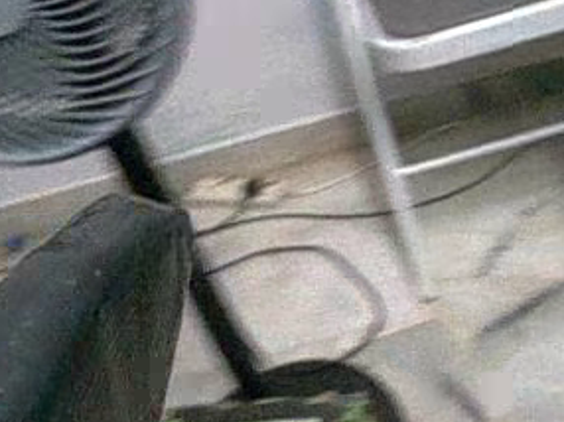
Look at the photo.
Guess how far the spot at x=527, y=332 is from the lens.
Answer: 1013 millimeters, roughly.
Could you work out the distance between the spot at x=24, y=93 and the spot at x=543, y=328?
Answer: Roughly 706 millimeters in a straight line.
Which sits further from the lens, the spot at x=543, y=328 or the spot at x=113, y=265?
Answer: The farther one is the spot at x=543, y=328.
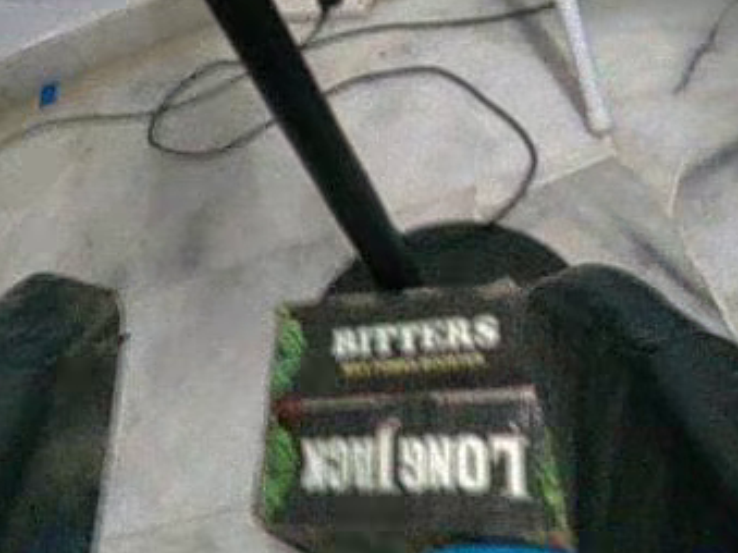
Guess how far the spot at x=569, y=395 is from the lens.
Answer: 94 millimeters, roughly.
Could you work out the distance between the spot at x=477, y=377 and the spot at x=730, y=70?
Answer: Roughly 469 millimeters in a straight line.
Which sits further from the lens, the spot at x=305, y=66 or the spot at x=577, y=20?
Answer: The farther one is the spot at x=577, y=20.
